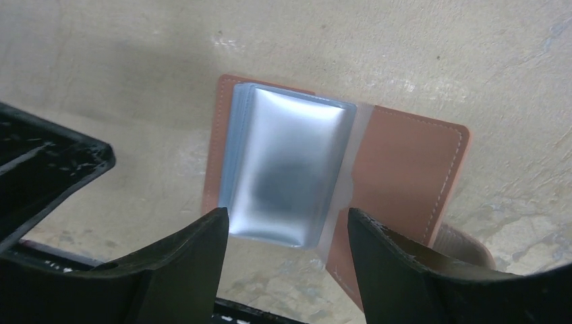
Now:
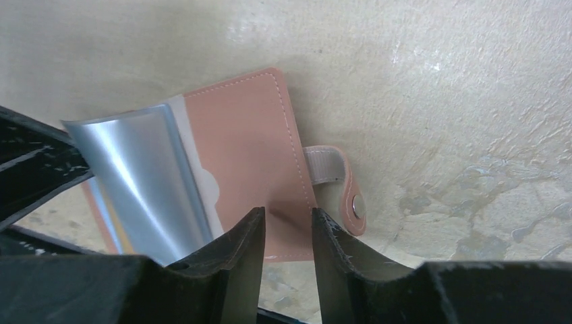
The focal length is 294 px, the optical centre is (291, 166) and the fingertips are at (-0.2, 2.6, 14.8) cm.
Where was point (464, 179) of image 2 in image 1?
[480, 212]
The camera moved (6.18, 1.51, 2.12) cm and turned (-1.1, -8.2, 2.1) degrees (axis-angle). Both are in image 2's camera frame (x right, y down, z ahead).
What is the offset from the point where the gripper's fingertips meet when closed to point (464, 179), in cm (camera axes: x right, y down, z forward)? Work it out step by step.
Same point in image 1: (480, 212)
Lens distortion: small
Without the rotation = (480, 212) rotated by (1.1, 8.2, -2.1) degrees = (547, 203)
Parallax in x = 547 - 464 = 83 px
Pixels from centre = 547 - 291 = 256 px
Depth = (focal length * move right - pixels from centre * move ahead) / parallax = (294 * 6.18 - 256 * 2.12) / 83 = (1816.92 - 542.72) / 83 = 1274.2 / 83 = 15.4 cm
Right of the camera = (x - centre x) * depth / focal length = (464 - 291) * 15.4 / 294 = 9.1 cm
Down from the camera = (y - centre y) * depth / focal length = (179 - 166) * 15.4 / 294 = 0.7 cm
From the fingertips = (right, down, depth) - fingertips = (9.1, 0.7, 15.4) - (-0.2, 2.6, 14.8) = (9.3, -1.9, 0.6) cm
If I closed now, would that point be between the fingertips? no
